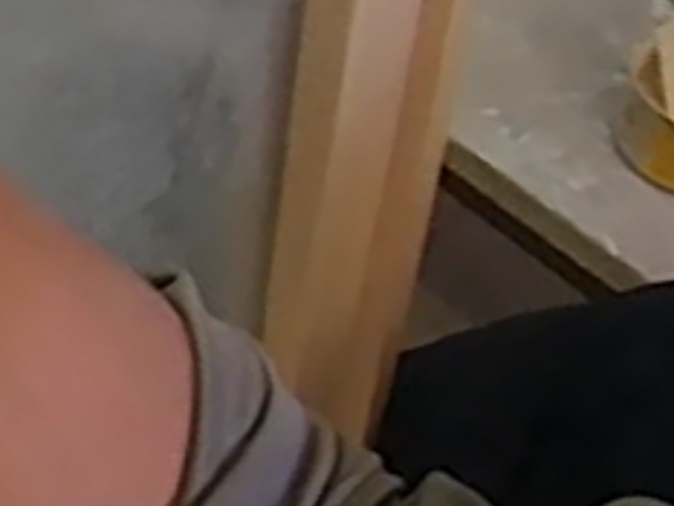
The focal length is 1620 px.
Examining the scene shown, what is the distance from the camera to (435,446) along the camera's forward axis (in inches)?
26.81

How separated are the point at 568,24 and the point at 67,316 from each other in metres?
0.674

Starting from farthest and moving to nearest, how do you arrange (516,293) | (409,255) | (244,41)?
1. (516,293)
2. (409,255)
3. (244,41)

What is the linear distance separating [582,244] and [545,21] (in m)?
0.166

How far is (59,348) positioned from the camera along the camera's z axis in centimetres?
29.5

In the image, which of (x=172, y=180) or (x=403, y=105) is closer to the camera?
(x=172, y=180)

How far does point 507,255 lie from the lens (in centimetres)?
102.6

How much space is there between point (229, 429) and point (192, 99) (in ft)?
0.735

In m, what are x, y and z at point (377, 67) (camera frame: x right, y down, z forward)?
(0.015, -0.070, 0.615)

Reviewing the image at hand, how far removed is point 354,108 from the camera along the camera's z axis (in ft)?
2.023

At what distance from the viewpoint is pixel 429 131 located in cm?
66.3

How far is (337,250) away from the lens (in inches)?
26.06

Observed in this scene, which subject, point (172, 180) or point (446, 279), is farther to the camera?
point (446, 279)

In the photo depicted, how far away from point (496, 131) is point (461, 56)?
0.154 feet

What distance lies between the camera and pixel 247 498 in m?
0.320

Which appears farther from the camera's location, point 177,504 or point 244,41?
point 244,41

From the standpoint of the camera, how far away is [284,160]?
0.597m

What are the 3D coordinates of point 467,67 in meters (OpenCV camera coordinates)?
(0.070, -0.099, 0.871)

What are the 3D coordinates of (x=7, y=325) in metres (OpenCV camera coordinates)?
(-0.058, 0.013, 0.285)

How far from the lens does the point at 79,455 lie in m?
0.299

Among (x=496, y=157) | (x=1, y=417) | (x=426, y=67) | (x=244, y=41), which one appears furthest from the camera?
(x=496, y=157)

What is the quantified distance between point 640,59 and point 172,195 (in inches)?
16.50

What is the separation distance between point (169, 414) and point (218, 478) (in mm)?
16
